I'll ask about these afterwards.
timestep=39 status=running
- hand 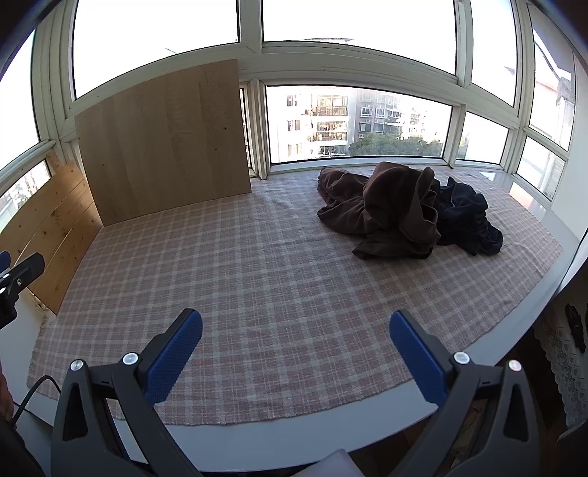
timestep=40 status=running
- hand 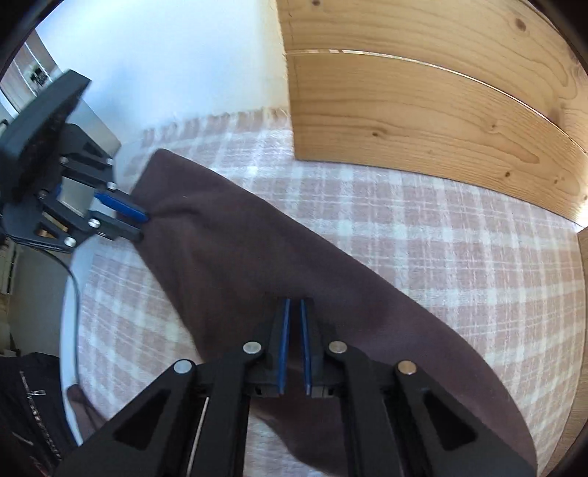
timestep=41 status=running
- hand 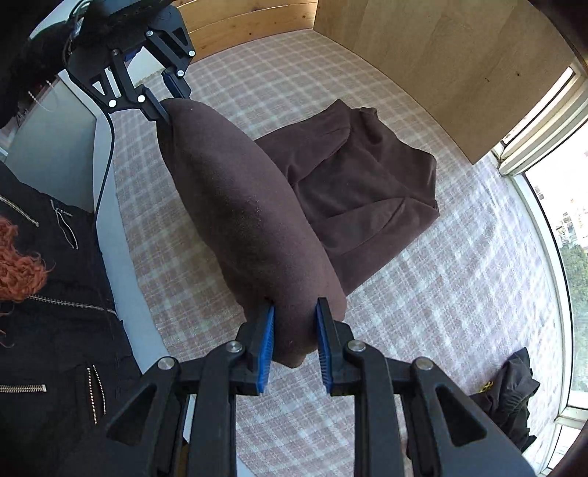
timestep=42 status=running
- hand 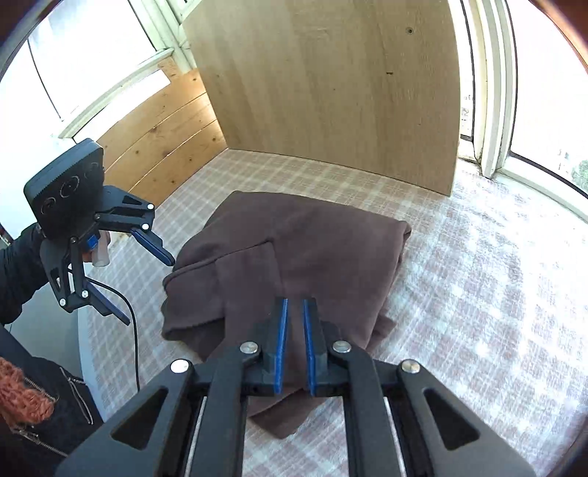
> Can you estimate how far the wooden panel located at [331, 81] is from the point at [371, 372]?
Around 13.1 inches.
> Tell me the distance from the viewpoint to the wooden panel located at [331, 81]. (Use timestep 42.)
10.1 inches from the camera.
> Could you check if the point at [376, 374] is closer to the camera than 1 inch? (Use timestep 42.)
nope
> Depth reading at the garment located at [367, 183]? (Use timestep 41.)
Roughly 10.4 inches.
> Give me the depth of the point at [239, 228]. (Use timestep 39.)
Looks like 21.3 inches.
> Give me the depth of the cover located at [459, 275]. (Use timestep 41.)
Close to 9.7 inches.
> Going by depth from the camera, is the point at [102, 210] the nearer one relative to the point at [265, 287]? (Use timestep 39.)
nope
